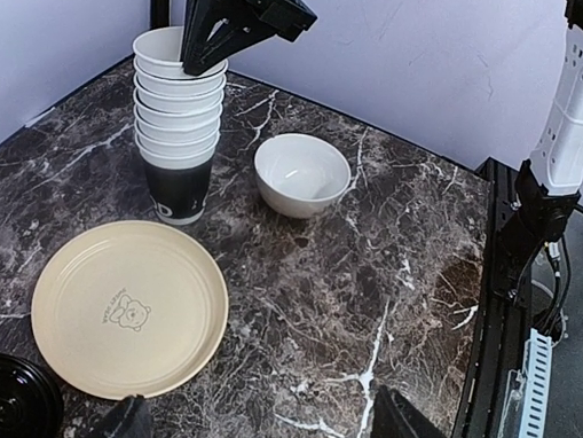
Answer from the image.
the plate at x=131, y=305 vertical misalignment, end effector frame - 160 mm down
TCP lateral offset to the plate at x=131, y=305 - 129 mm to the left
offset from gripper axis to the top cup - 94 mm to the left, 88 mm up
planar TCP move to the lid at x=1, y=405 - 238 mm to the left, 198 mm down
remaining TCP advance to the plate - 244 mm
